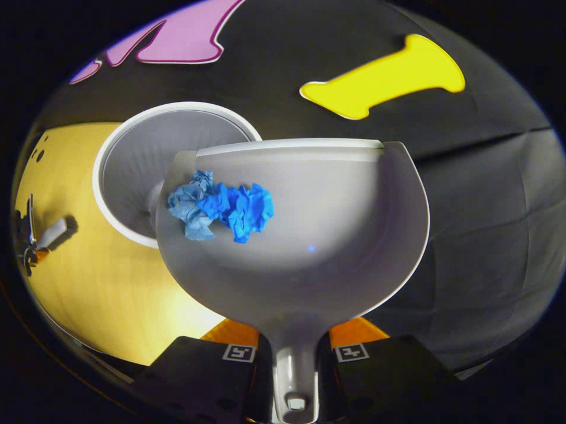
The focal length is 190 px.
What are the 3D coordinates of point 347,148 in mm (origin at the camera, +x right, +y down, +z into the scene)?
(53, -60, 141)

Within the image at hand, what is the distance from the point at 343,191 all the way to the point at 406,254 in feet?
0.24

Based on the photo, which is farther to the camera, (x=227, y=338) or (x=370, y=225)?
(x=370, y=225)

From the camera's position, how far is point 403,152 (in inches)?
5.17

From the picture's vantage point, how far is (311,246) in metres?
0.14

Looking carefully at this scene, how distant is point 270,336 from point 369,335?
5.5cm

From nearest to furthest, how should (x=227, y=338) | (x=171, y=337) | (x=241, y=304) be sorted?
(x=227, y=338) < (x=241, y=304) < (x=171, y=337)

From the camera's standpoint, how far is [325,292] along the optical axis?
118mm

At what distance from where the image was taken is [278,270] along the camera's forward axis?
5.35 inches

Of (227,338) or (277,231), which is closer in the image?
(227,338)

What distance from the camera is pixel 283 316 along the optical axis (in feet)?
0.34

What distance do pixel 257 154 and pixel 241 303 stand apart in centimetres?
12.8

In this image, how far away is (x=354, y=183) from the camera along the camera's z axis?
144mm

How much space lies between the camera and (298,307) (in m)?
0.11

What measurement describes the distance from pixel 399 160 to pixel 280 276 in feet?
0.48

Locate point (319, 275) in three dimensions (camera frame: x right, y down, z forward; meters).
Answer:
(0.027, 0.054, 0.132)

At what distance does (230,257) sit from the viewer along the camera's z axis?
14.0cm

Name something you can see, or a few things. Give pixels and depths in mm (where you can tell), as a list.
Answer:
- garbage bin (136,159)
- dustpan (319,235): 142 mm
